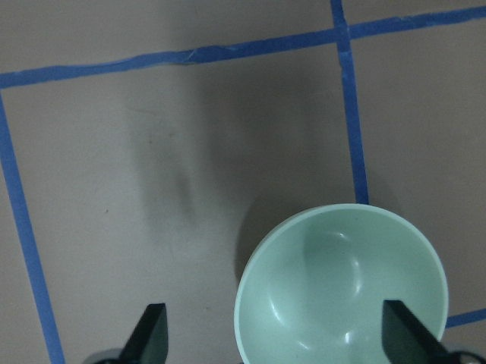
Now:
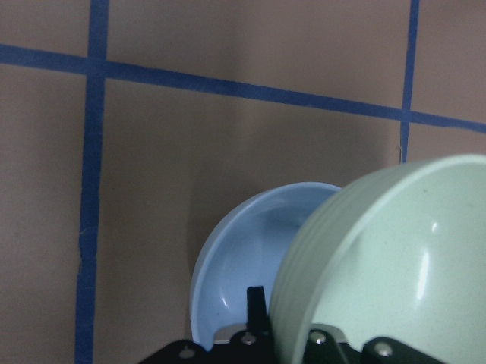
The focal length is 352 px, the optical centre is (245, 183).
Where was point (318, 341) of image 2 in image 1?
on the gripper
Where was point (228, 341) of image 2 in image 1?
on the gripper
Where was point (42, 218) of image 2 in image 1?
out of view
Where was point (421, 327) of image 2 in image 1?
out of view
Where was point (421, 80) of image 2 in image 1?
out of view
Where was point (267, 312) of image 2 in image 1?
on the gripper
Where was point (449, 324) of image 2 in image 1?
out of view
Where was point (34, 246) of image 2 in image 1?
out of view
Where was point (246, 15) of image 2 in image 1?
out of view
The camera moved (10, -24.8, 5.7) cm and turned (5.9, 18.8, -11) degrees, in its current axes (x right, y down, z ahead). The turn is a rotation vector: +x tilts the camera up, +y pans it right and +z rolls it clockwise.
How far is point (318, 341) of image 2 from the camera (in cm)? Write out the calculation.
Match in image 1: it moves with the camera, so can't triangulate
Depth ≈ 11.1 cm
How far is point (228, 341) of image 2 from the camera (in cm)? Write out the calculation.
Match in image 1: it moves with the camera, so can't triangulate
Depth ≈ 11.5 cm
